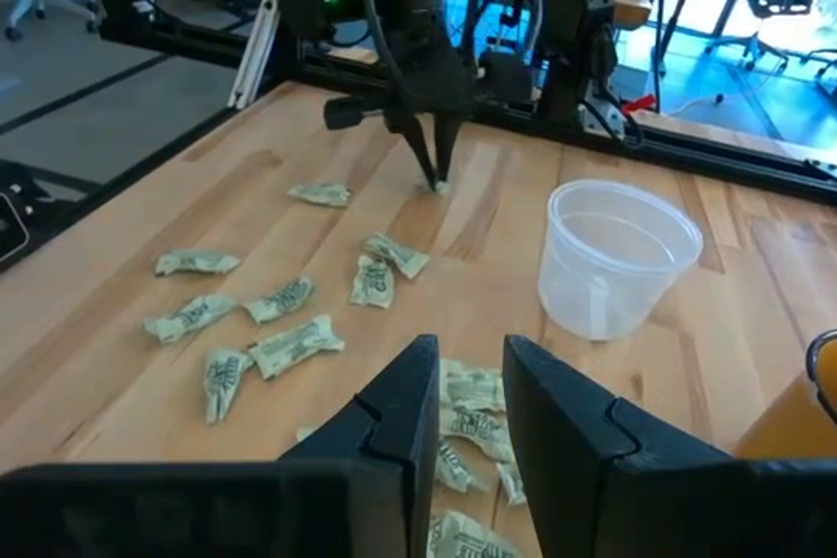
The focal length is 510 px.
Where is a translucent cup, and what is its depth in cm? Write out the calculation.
Position in the image: (625, 242)
Edges: (610, 339), (630, 186)
Span in pixels = √((630 − 610)² + (339 − 186)²) = 154 px
Real span ≈ 11.7 cm
Depth = focal length × real span / span in pixels = 510 × 11.7 / 154 = 38.7 cm
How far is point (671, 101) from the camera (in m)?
3.218
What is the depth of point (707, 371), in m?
0.366
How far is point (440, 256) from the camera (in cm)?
42.7
